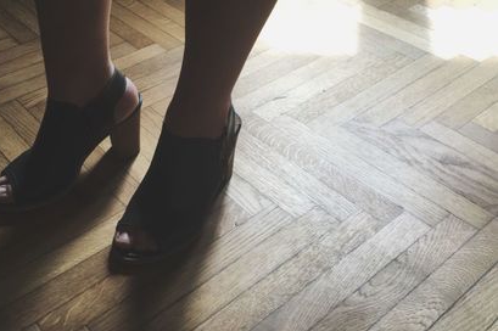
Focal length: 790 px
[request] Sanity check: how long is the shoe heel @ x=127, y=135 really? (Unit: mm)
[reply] approximately 80 millimeters
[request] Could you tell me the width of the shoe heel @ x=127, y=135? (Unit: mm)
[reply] approximately 38 millimeters
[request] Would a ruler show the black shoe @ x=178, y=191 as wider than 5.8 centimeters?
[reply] yep
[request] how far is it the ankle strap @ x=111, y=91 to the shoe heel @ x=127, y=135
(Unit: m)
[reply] approximately 0.075 meters
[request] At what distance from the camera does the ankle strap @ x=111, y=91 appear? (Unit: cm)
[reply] approximately 99.6 centimeters
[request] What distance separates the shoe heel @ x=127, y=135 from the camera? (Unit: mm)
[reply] approximately 1047 millimeters
